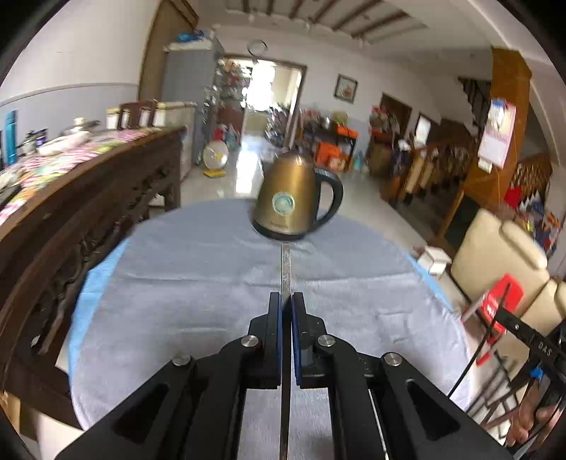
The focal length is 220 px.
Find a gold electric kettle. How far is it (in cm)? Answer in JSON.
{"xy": [286, 211], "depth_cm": 50.6}
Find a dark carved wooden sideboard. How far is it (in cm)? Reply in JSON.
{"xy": [113, 190], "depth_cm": 36.3}
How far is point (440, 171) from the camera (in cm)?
273.6
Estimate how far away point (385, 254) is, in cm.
60.2
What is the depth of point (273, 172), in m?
0.49
